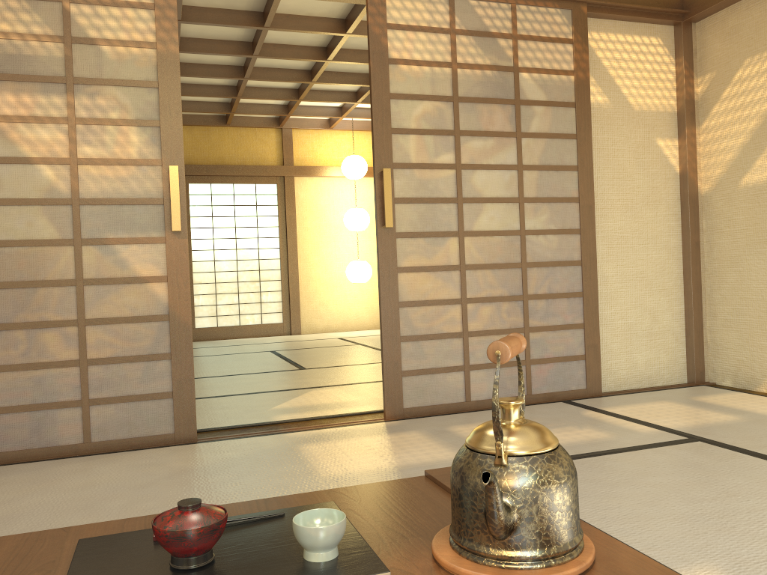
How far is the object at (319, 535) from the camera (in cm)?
91.1
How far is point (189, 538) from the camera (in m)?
0.866
